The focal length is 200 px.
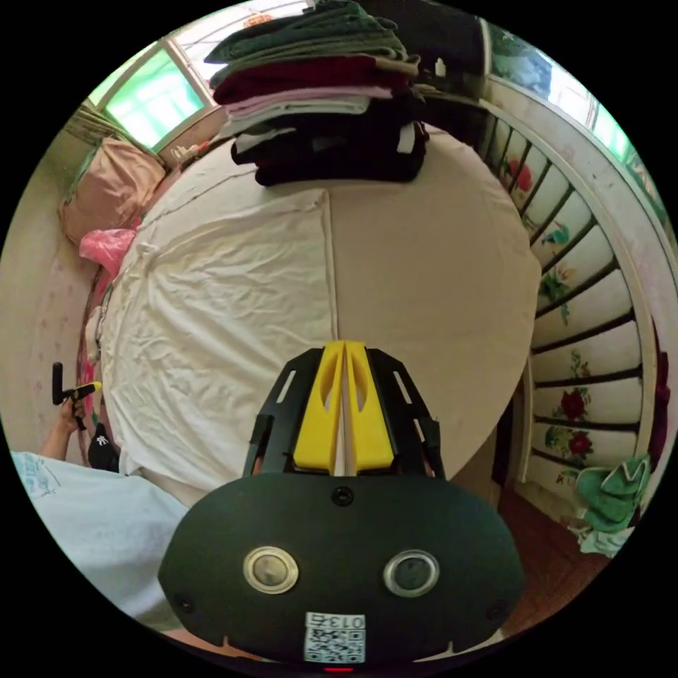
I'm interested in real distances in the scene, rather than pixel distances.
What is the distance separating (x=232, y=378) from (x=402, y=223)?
0.346m

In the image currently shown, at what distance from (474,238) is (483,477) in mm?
1263

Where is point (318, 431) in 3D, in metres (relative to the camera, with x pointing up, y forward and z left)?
(-0.031, 0.068, 0.008)

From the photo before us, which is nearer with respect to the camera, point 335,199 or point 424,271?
point 424,271

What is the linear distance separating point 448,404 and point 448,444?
5.0 cm

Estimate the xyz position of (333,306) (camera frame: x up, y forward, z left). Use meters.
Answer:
(0.052, 0.254, 0.009)

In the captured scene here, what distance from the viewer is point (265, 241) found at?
300 millimetres

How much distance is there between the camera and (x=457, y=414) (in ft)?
0.672

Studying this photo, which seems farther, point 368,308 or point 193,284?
point 193,284

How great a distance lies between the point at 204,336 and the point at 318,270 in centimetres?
21.8

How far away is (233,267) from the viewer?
303mm

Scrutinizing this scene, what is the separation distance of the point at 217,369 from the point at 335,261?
240 millimetres

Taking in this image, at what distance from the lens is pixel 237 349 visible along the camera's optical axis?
0.268m

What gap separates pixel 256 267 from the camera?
29.2 centimetres

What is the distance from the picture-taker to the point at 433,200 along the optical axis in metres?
0.264

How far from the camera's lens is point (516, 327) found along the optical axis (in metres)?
0.207

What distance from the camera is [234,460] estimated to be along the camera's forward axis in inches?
9.40

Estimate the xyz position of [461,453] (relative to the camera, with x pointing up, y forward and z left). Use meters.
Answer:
(-0.131, 0.194, -0.148)

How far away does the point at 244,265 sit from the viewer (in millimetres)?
298

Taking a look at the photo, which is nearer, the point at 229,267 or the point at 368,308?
the point at 368,308

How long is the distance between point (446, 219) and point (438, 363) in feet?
0.763
